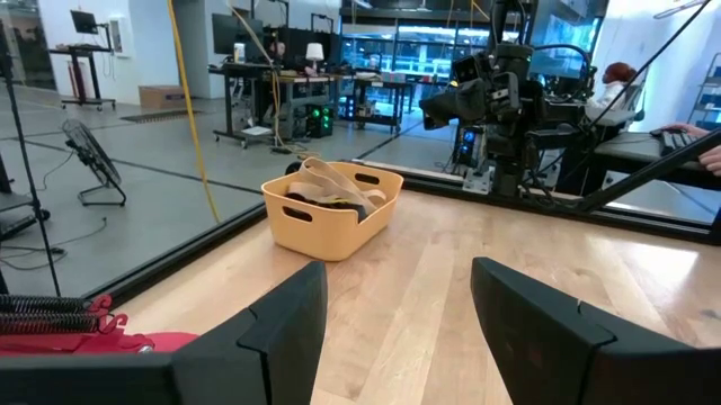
- Point to a standing floor fan, then give the depth in mm.
- [91, 159], 2496 millimeters
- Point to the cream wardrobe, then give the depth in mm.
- I can't find the cream wardrobe in this picture.
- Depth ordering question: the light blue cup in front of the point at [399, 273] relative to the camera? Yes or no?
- I don't see a light blue cup.
